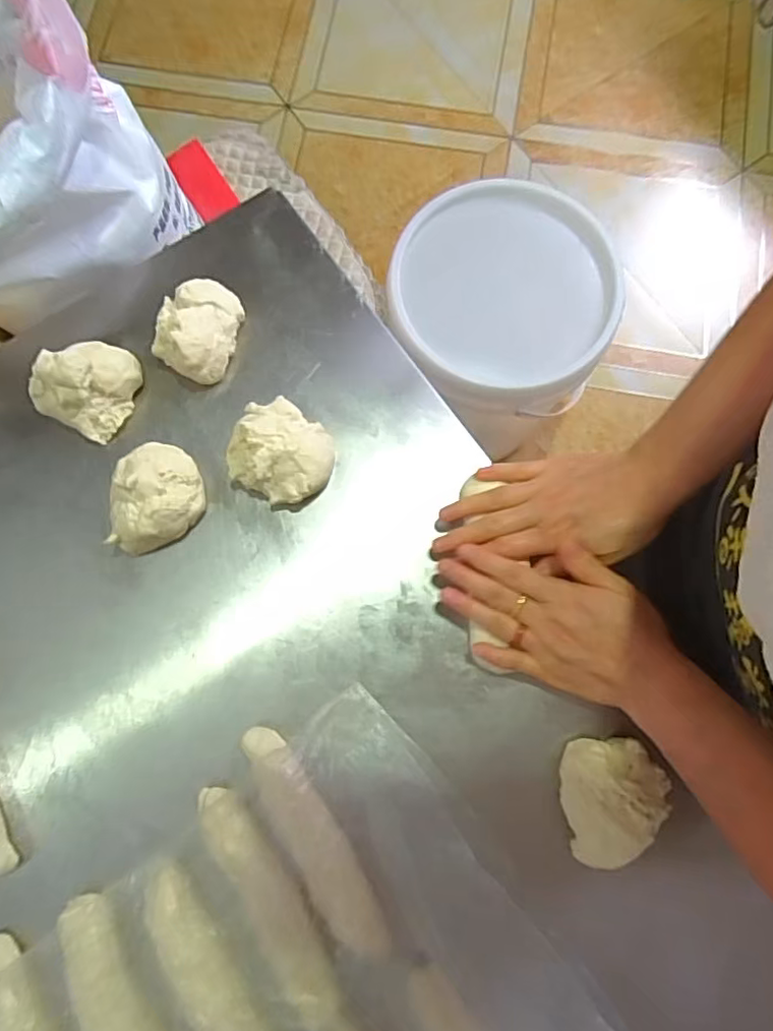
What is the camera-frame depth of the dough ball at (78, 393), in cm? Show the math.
Edges: (35, 359), (134, 408)
Actual size parallel to the image plane ≈ 9.0 cm
Size in pixels = √((134 - 35)² + (408 - 359)²) = 110 px
Focal length ≈ 610 px
Distance = focal length × actual size / size in pixels = 610 × 9.0 / 110 = 49.9 cm
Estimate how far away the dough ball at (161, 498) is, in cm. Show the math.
Edges: (152, 441), (152, 552)
Actual size parallel to the image plane ≈ 8.6 cm
Size in pixels = 552 - 441 = 111 px
Distance = focal length × actual size / size in pixels = 610 × 8.6 / 111 = 47.3 cm
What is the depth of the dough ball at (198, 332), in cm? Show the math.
Edges: (217, 281), (178, 374)
Actual size parallel to the image plane ≈ 8.3 cm
Size in pixels = √((217 - 178)² + (374 - 281)²) = 101 px
Distance = focal length × actual size / size in pixels = 610 × 8.3 / 101 = 50.1 cm
